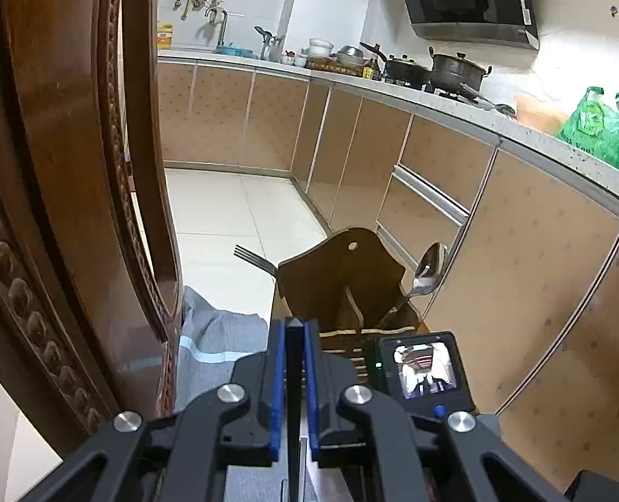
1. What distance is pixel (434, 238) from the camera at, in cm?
96 cm
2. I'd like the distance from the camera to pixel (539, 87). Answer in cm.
103 cm
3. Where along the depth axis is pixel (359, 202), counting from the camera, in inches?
56 in
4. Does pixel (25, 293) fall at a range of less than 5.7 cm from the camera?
no
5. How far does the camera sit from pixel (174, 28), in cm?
195 cm
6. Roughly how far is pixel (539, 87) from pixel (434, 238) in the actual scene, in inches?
35 in
